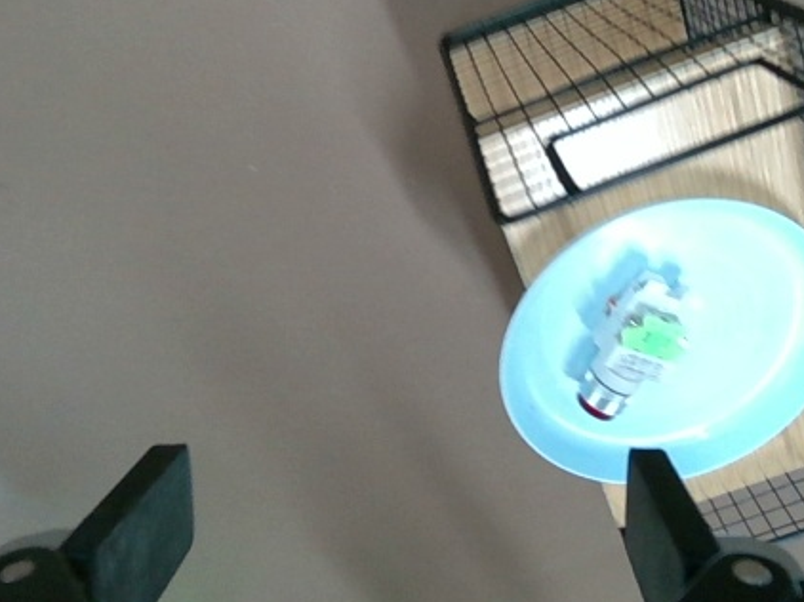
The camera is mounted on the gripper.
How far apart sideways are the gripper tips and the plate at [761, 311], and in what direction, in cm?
right: 17.6cm

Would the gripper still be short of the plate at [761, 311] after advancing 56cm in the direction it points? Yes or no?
no

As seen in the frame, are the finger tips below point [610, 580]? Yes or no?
no

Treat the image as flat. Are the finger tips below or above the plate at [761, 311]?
below

